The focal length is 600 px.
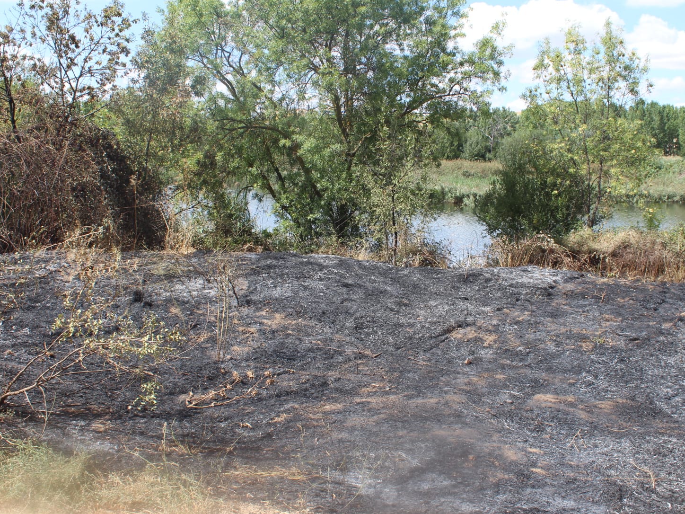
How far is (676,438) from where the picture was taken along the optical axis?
4.17 meters

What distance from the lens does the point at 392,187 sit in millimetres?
12543

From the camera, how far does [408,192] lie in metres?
12.5

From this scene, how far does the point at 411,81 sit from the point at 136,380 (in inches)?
476

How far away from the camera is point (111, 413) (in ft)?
14.4

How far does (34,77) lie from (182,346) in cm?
798

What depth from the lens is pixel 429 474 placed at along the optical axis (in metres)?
3.63

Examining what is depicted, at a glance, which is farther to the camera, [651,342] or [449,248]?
[449,248]

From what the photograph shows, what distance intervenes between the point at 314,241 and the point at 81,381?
11.1 meters

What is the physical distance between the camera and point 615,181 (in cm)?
1478

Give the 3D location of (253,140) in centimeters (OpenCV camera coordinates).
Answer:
(-234, -308, 1606)

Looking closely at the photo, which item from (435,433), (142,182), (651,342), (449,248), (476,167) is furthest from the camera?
(476,167)

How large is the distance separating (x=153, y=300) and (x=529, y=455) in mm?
4431

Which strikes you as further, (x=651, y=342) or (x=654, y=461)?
(x=651, y=342)

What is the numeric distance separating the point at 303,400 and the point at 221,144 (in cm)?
1200

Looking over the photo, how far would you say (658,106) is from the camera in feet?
229

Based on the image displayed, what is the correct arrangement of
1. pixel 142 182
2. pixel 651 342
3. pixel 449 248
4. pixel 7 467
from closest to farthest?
1. pixel 7 467
2. pixel 651 342
3. pixel 142 182
4. pixel 449 248

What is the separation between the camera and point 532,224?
16.0m

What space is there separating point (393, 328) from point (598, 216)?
11.1m

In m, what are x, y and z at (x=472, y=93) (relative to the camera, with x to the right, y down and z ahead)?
(3.32, -4.15, 15.30)

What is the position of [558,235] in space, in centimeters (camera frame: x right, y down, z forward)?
(571, -57, 1572)

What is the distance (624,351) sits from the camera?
19.9ft
